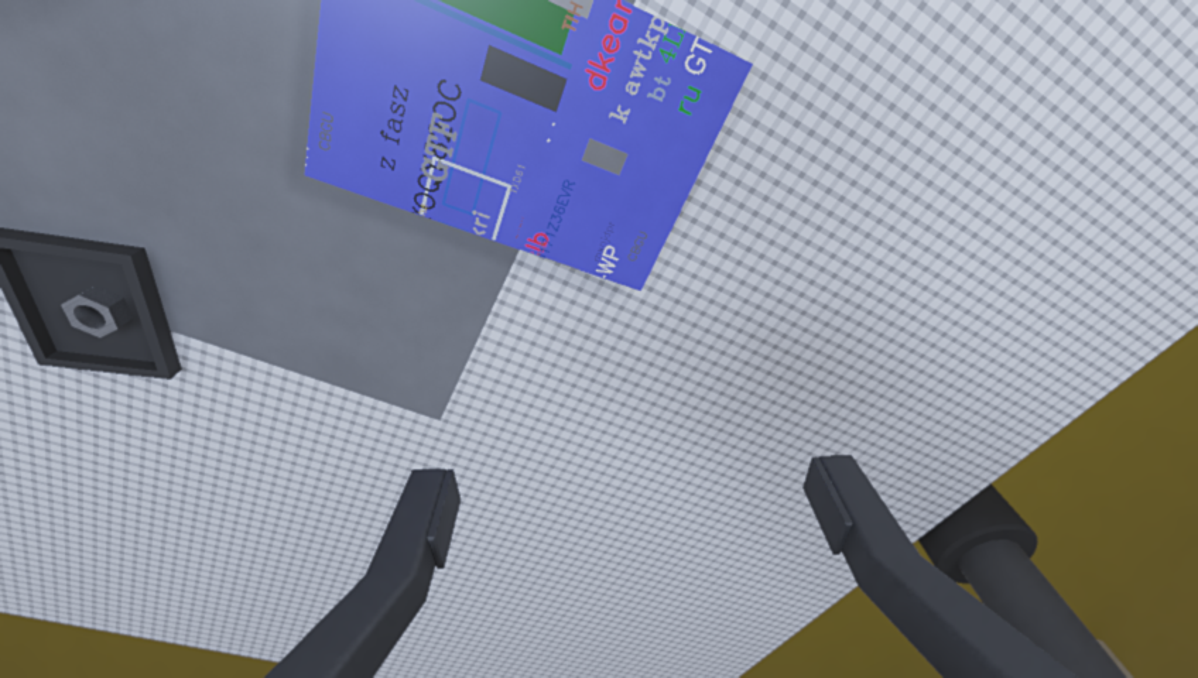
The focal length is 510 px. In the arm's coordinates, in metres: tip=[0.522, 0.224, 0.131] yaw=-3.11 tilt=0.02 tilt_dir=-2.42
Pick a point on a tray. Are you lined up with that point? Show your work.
Tray: at (71, 273)
Going straight down, the gripper lands at: (601, 236)
Error right in the picture ≈ -0.319 m
Error up in the picture ≈ -0.019 m
Picture right, in the arm's axes = (cos(yaw), sin(yaw)) = (cos(-3.11), sin(-3.11)) = (-1.000, -0.032)
Picture up, in the arm's axes = (-sin(yaw), cos(yaw)) = (0.032, -1.000)
Move = error right × picture right + error up × picture up = -0.319 × (-1.000, -0.032) + (-0.019) × (0.032, -1.000) = (0.318, 0.029) m
Goal = tip + move = (0.522, 0.224) + (0.318, 0.029) = (0.840, 0.253) m
Length of the move = √(0.318² + 0.029²) = 0.319 m
Lined up (within 0.02 m)? 0.319 ≥ 0.02, so no
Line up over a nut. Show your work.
Nut: at (91, 317)
Going straight down, the gripper lands at: (601, 236)
Error right in the picture ≈ -0.318 m
Error up in the picture ≈ -0.046 m
Picture right, in the arm's axes = (cos(yaw), sin(yaw)) = (cos(-3.11), sin(-3.11)) = (-1.000, -0.032)
Picture up, in the arm's axes = (-sin(yaw), cos(yaw)) = (0.032, -1.000)
Move = error right × picture right + error up × picture up = -0.318 × (-1.000, -0.032) + (-0.046) × (0.032, -1.000) = (0.317, 0.056) m
Goal = tip + move = (0.522, 0.224) + (0.317, 0.056) = (0.839, 0.280) m
Length of the move = √(0.317² + 0.056²) = 0.322 m
Lined up to begin with (within 0.02 m)? 0.322 ≥ 0.02, so no
